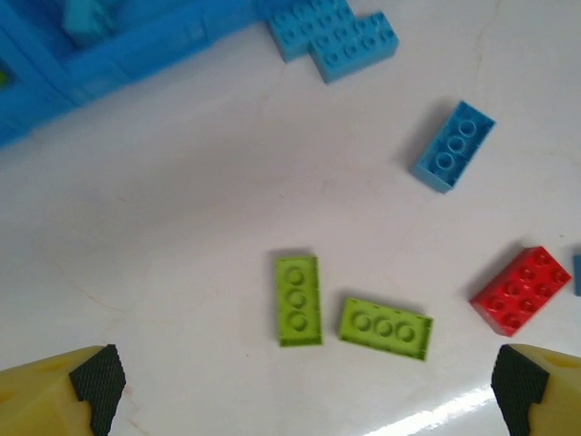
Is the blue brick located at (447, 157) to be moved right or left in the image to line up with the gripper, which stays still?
left
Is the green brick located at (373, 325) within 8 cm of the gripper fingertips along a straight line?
no
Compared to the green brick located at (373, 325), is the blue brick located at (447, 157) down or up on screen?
up
